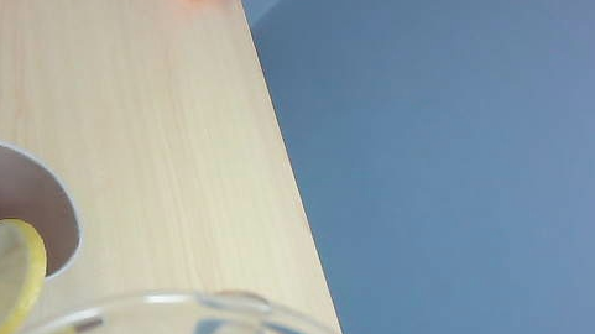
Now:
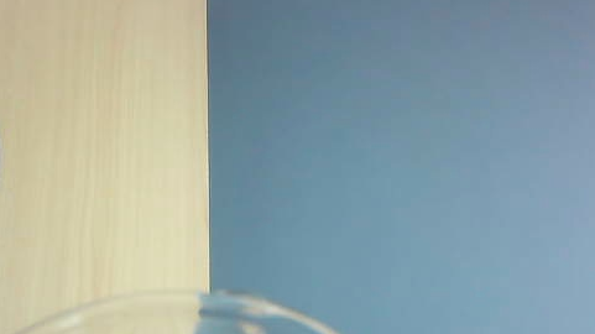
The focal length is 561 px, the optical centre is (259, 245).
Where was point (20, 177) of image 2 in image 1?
[117, 236]
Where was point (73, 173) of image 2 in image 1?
[164, 219]
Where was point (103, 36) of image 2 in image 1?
[158, 89]
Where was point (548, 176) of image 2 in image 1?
out of view
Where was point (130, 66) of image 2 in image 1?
[191, 107]
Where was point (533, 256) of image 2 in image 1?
out of view
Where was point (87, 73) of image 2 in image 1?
[152, 126]
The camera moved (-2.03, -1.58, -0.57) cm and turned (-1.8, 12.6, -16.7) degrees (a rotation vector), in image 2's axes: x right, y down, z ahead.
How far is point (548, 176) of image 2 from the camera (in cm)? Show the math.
Match in image 1: out of view, so can't triangulate
Estimated depth ≈ 142.0 cm
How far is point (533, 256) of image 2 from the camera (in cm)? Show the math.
Match in image 1: out of view, so can't triangulate
Estimated depth ≈ 136.1 cm
